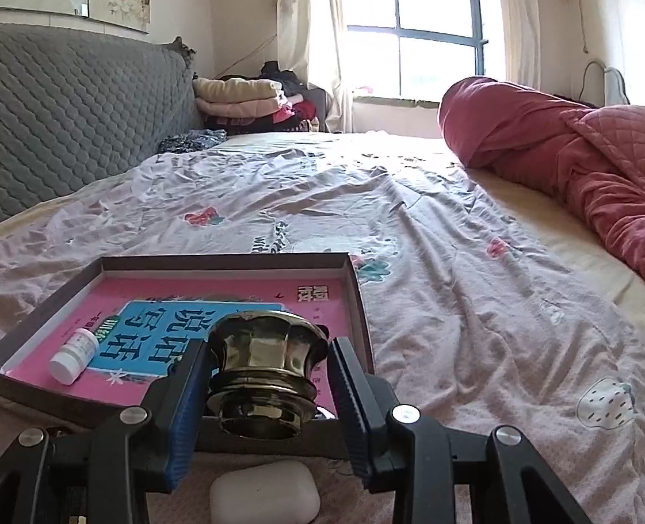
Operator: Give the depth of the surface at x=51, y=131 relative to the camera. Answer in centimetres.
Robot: around 73.3 cm
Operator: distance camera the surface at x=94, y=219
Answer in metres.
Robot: around 0.577 m
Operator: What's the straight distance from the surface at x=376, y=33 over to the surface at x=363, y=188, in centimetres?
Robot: around 314.7 cm
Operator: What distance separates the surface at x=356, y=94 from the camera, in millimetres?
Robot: around 2743 mm
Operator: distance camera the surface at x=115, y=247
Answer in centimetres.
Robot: around 46.2 cm
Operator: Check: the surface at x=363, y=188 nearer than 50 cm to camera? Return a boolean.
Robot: false
